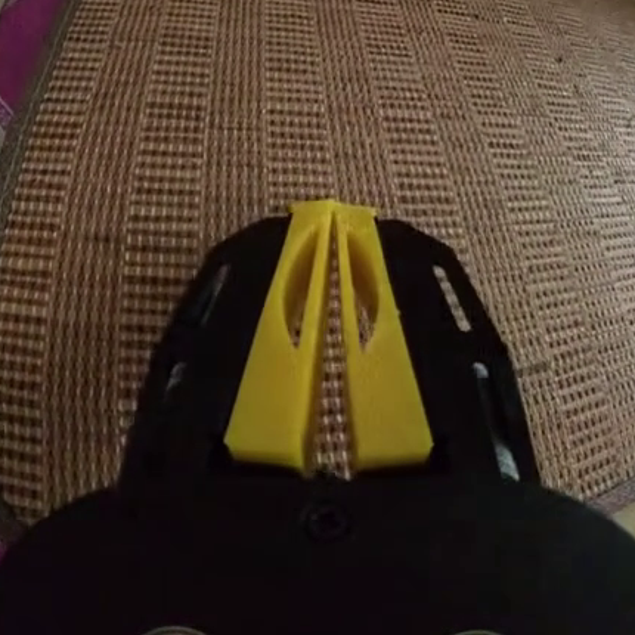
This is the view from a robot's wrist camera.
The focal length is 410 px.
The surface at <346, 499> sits 6 centimetres from the camera.
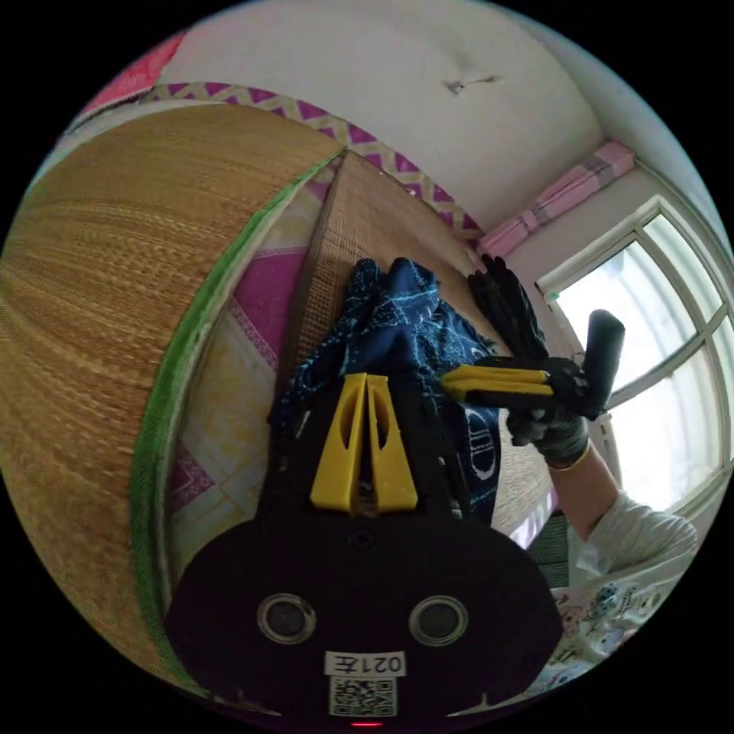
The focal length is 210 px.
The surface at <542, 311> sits 124 centimetres from the camera.
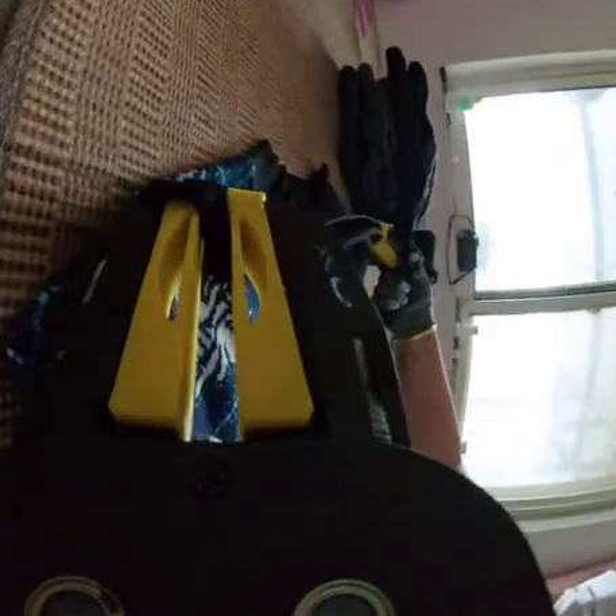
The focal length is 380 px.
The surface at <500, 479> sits 166 centimetres from the camera.
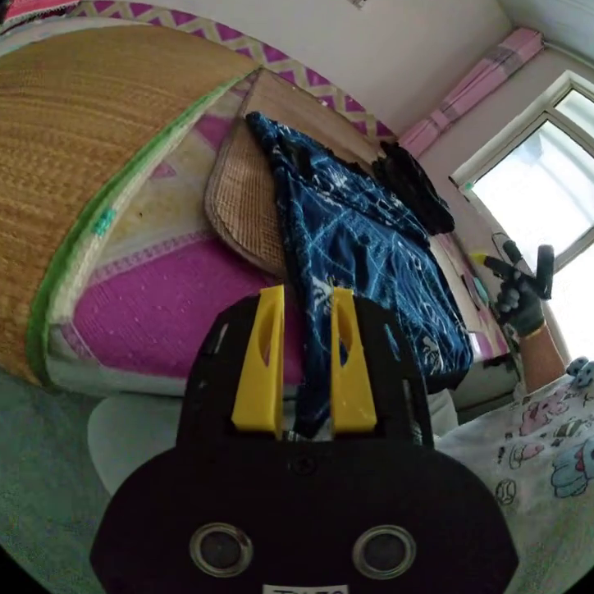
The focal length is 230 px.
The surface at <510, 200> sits 113 centimetres from the camera.
